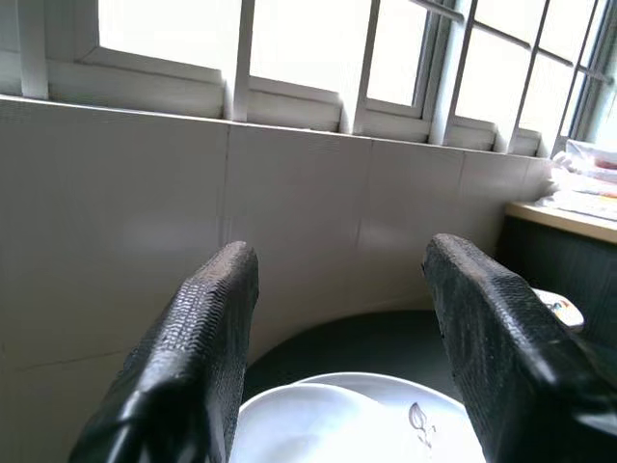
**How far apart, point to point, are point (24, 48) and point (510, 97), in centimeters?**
Roughly 75.4 centimeters in a straight line.

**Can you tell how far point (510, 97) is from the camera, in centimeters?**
The camera is 74.0 centimeters from point (510, 97).

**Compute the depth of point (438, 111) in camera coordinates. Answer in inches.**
I'd estimate 25.1 inches.

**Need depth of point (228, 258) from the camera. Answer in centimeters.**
Roughly 8.6 centimeters.

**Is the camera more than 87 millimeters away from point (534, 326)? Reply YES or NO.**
NO.

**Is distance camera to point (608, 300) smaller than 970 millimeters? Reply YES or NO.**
YES.

